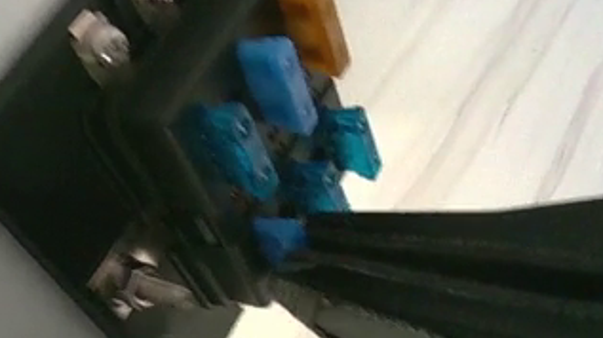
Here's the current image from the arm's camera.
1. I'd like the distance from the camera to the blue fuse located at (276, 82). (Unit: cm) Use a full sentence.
In camera coordinates, the blue fuse located at (276, 82) has a depth of 12.6 centimetres.
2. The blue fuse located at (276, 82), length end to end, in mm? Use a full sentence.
In the real world, the longest dimension of the blue fuse located at (276, 82) is about 18 millimetres.
